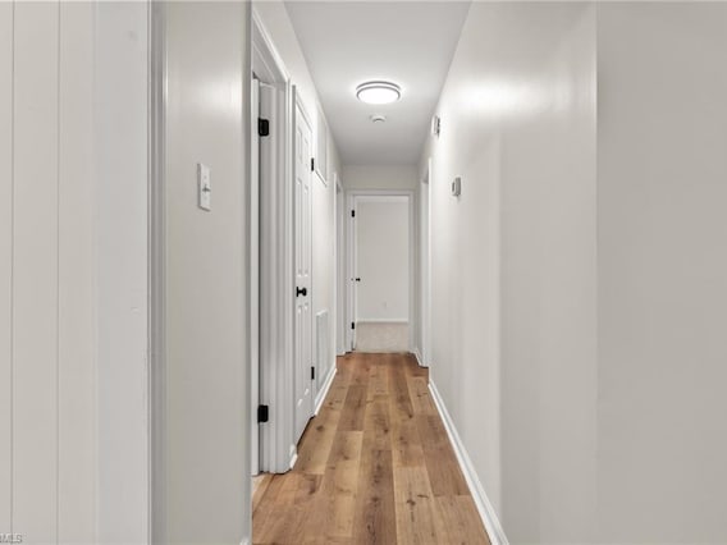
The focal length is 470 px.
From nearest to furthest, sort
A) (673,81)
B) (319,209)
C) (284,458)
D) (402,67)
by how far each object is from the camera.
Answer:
(673,81), (284,458), (402,67), (319,209)

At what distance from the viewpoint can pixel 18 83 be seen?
0.89 metres

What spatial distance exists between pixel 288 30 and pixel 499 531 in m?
2.49

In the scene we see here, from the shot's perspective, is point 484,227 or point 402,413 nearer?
point 484,227

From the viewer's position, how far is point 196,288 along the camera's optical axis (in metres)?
1.27

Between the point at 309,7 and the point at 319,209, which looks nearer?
the point at 309,7

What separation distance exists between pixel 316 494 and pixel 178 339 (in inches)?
51.6

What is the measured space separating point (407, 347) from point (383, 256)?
3.22 m

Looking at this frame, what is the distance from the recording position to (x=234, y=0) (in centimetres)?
155

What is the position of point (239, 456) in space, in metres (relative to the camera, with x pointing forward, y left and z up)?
(1.63, 0.42, -0.63)

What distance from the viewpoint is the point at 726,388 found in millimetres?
952

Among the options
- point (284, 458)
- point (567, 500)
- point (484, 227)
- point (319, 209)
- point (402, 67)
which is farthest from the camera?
point (319, 209)

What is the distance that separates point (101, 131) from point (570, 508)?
1.28 meters

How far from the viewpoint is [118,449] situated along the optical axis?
0.91m

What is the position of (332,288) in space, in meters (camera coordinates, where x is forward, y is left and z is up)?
(4.62, 0.30, -0.16)

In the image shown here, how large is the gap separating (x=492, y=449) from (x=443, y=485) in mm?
503

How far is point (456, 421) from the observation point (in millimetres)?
2705

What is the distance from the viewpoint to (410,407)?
11.6ft

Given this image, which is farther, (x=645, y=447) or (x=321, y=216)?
(x=321, y=216)

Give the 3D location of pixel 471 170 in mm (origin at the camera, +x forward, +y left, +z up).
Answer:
(2314, -535, 502)

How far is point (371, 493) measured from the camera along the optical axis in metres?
2.14

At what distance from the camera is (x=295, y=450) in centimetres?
257

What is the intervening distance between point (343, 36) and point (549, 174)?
191 centimetres
